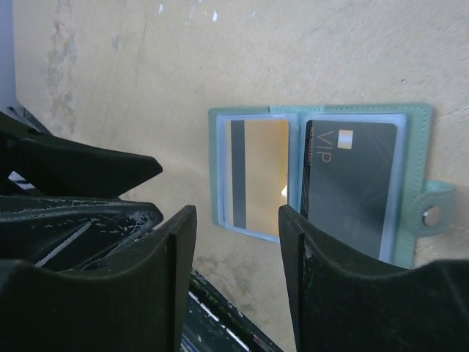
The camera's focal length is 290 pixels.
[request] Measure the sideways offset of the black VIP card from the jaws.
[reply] 6.7 centimeters to the right
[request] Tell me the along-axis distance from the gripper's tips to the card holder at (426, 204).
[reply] 0.8 centimeters
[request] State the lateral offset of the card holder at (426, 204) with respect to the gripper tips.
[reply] 10.6 centimeters to the right
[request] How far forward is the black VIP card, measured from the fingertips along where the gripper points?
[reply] 3.4 centimeters
